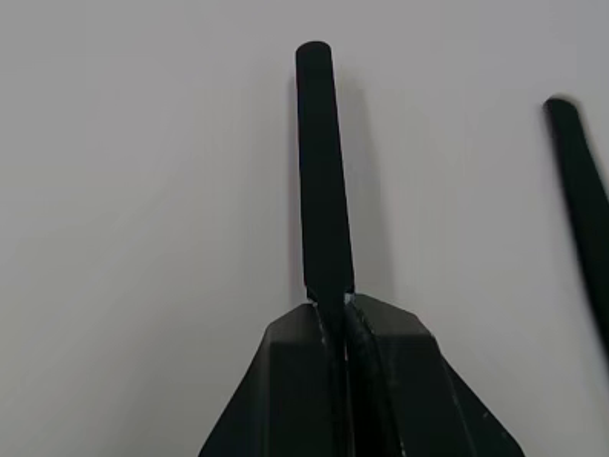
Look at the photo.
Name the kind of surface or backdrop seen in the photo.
A plain, pale grey or white surface
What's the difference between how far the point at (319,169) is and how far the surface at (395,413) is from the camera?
2.3 in.
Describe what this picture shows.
A dark gripper reaches in from the bottom edge, its closed jaws meeting the end of a slim black stick-like object, with another dark, blurry stick-like object at the right edge, against a plain pale background.
